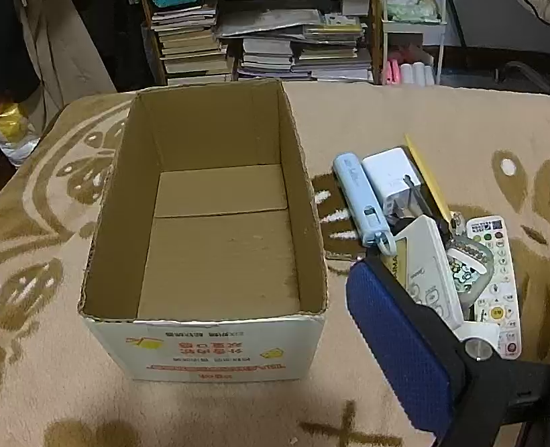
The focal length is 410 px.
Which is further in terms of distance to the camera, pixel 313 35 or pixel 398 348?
pixel 313 35

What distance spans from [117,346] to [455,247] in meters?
0.283

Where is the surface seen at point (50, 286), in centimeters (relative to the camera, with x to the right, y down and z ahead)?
(-21.5, 7.1, 36.4)

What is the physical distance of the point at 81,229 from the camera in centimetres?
41.7

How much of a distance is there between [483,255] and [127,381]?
0.309m

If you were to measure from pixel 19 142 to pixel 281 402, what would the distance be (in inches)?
46.39

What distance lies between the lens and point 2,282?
1.213 feet

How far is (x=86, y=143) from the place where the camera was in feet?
1.791

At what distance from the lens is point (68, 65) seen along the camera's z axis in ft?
3.418

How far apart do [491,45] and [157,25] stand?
123.2 cm

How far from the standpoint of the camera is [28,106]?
1026 millimetres

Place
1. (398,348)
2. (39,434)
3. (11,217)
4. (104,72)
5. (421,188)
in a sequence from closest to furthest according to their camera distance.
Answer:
(398,348), (39,434), (421,188), (11,217), (104,72)

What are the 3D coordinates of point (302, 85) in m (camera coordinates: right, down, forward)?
(0.045, -0.201, 0.593)

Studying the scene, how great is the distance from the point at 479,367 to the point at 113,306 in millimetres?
258

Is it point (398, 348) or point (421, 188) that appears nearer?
point (398, 348)

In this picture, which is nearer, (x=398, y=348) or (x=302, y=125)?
(x=398, y=348)

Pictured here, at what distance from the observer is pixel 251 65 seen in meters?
1.199

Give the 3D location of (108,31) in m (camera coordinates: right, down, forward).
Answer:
(-0.498, -0.583, 1.096)

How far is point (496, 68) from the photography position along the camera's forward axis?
4.475 feet

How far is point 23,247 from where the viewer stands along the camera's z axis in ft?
1.336

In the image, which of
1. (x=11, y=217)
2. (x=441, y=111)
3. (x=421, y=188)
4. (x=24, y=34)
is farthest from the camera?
(x=24, y=34)

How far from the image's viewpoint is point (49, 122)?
1.105m

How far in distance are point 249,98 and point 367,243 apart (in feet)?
0.583
